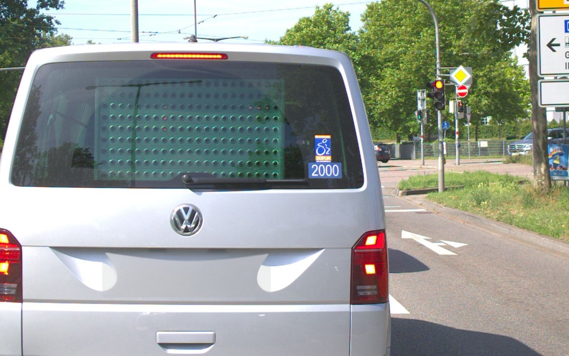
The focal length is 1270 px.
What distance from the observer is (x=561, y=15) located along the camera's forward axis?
23.4 m

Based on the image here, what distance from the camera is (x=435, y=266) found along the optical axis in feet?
51.7

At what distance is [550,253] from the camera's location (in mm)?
17988

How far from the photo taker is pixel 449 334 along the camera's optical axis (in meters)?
10.2

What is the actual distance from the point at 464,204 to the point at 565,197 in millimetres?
2127

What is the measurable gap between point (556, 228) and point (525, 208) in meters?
5.40

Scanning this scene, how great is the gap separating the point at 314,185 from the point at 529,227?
15916mm

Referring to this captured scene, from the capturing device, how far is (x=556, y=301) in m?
12.4

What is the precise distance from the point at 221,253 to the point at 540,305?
7230 mm

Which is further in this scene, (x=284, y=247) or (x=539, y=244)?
(x=539, y=244)

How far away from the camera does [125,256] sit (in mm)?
5340

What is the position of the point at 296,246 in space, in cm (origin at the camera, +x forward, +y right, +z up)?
(543, 5, -29)

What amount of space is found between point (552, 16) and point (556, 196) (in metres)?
4.93

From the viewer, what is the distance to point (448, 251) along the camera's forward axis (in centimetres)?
1807

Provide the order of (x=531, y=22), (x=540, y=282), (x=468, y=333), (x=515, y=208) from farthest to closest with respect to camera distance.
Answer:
(x=531, y=22) > (x=515, y=208) > (x=540, y=282) > (x=468, y=333)

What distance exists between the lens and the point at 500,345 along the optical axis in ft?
32.1

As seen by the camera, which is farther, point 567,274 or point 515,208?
point 515,208

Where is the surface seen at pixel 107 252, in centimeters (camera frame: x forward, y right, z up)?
(538, -75, -31)

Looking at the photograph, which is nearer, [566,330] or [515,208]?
[566,330]

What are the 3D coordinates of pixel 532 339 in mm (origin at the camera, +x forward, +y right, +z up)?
(9945, 1929, -1245)

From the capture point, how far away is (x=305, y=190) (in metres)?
5.38

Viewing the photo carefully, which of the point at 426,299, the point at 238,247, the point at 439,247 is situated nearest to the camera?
the point at 238,247

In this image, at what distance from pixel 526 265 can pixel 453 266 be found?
1.17 metres
